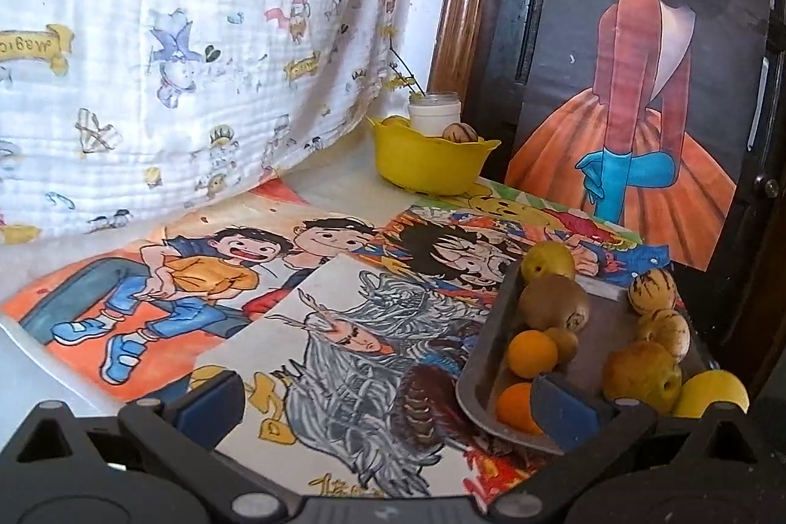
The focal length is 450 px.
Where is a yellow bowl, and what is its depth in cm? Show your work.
Position in the image: (425, 164)
Endpoints: (375, 152), (480, 170)
Apparent size = √((480 - 375)² + (170 - 152)²) = 107 px
Actual size ≈ 16.4 cm
Depth = focal length × actual size / apparent size = 450 × 16.4 / 107 = 69.0 cm
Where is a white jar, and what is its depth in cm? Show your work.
Position in the image: (435, 109)
Endpoints: (409, 115), (460, 114)
Apparent size = √((460 - 409)² + (115 - 114)²) = 51 px
Actual size ≈ 7.7 cm
Depth = focal length × actual size / apparent size = 450 × 7.7 / 51 = 67.9 cm
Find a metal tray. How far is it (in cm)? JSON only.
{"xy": [610, 328], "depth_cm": 37.4}
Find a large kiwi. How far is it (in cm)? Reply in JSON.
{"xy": [553, 301], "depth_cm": 32.5}
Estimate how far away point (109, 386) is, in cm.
19.3
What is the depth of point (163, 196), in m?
0.31
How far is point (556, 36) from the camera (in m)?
0.87
